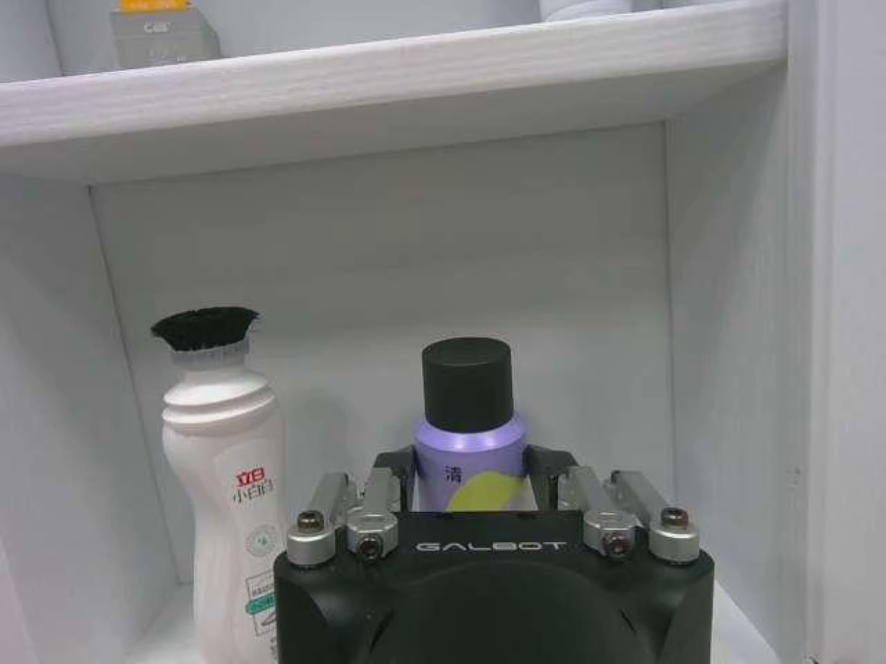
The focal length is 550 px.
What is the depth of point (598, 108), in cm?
20.3
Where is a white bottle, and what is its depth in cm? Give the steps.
Location: (223, 421)
Opposite edges: (187, 491), (282, 483)
Size in the image = sqrt((282 - 187)^2 + (491 - 483)^2) = 95 px
True size: about 3.3 cm
Depth = focal length * true size / size in the image = 550 * 3.3 / 95 = 19.1 cm
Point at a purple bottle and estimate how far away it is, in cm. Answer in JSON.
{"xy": [468, 435], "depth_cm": 20.5}
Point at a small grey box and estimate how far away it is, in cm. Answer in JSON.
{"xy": [158, 38], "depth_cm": 20.6}
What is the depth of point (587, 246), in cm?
25.9
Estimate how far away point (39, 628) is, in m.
0.192
